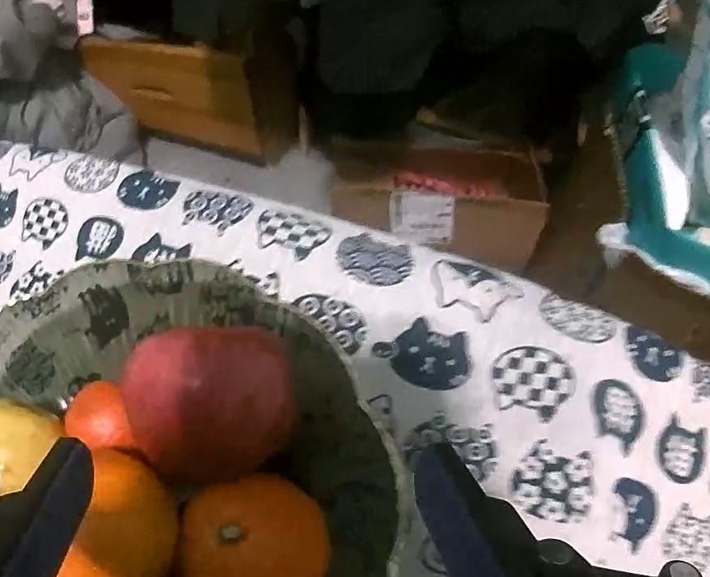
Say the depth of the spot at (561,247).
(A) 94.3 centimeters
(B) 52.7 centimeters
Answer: B
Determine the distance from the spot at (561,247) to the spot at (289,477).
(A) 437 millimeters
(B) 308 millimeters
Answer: A
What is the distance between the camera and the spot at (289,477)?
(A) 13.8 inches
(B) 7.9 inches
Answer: B
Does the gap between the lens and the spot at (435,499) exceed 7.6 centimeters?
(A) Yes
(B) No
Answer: A
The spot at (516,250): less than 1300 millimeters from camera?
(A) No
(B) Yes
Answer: B
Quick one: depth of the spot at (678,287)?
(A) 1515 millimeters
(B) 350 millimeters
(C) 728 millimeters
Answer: B
